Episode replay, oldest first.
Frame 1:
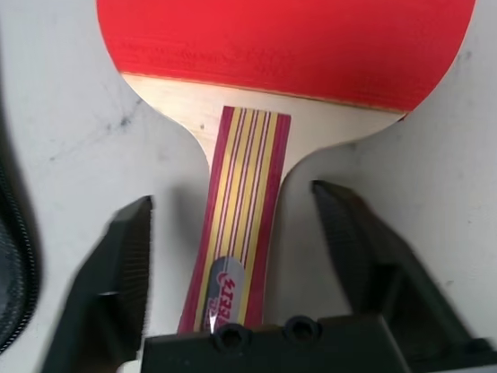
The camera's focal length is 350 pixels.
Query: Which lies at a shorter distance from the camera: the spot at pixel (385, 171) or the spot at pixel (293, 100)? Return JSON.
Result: {"answer": "spot at pixel (293, 100)"}
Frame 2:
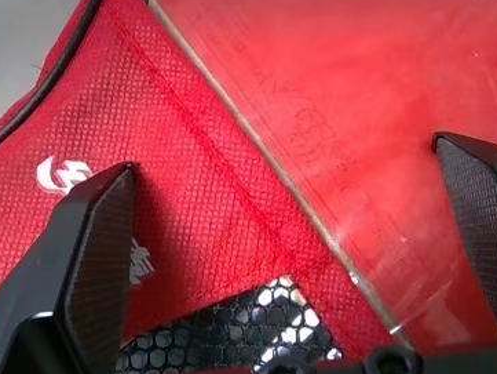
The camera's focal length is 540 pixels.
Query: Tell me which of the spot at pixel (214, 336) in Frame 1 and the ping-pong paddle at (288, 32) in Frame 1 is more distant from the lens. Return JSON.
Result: {"answer": "ping-pong paddle at (288, 32) in Frame 1"}
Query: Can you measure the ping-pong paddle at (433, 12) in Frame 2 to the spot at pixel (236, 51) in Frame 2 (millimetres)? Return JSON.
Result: {"answer_mm": 57}
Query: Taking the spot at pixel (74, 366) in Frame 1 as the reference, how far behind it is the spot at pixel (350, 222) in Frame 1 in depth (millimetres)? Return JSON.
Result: {"answer_mm": 37}
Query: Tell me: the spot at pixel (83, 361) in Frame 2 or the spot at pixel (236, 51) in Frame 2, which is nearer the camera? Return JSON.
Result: {"answer": "spot at pixel (83, 361) in Frame 2"}
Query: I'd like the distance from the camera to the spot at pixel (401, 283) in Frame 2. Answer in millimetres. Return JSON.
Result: {"answer_mm": 143}
